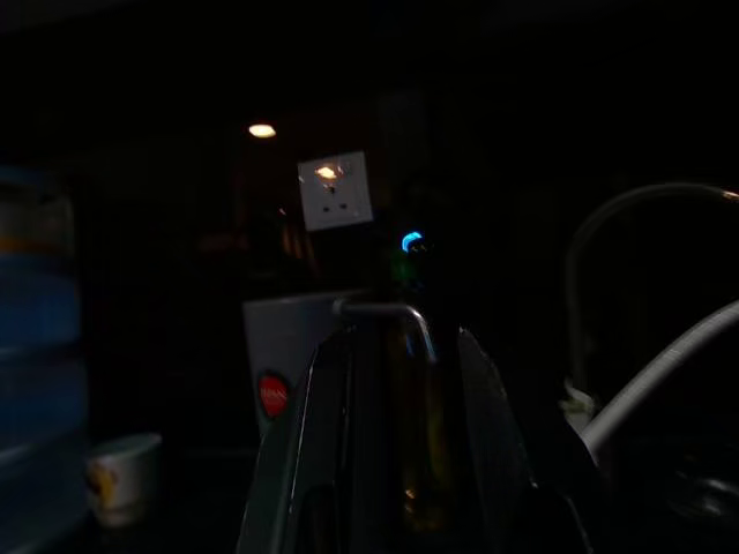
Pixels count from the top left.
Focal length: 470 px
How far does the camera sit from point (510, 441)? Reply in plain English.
Point (510, 441) sits about 7.4 cm away.

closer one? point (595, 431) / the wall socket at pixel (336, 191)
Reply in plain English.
Point (595, 431), I think.

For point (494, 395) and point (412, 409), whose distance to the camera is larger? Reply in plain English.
point (412, 409)

